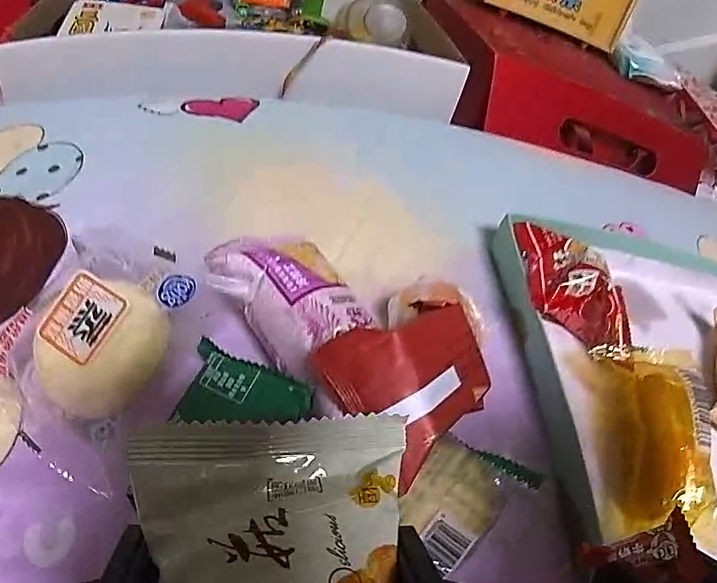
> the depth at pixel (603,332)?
About 267mm from the camera.
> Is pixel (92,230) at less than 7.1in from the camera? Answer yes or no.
no
